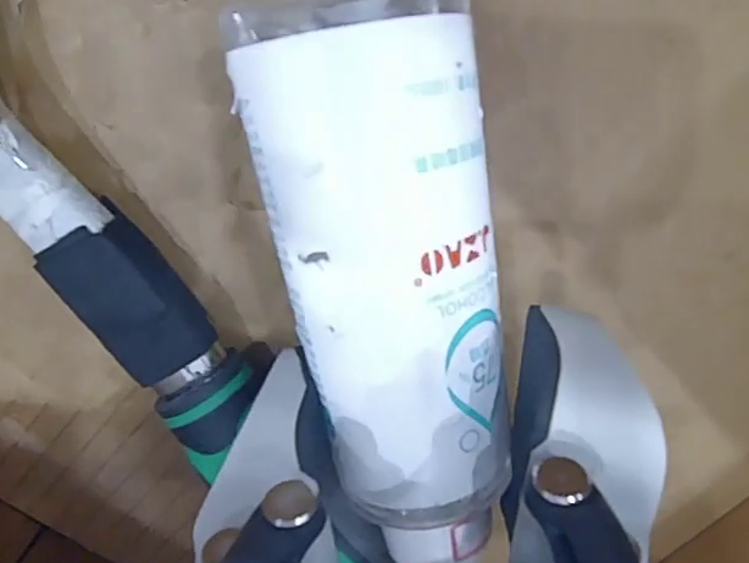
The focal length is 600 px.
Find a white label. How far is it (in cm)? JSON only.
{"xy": [366, 119], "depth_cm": 8.6}
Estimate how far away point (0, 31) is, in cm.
10.5
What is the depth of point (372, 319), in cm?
10.0
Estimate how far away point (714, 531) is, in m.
0.18
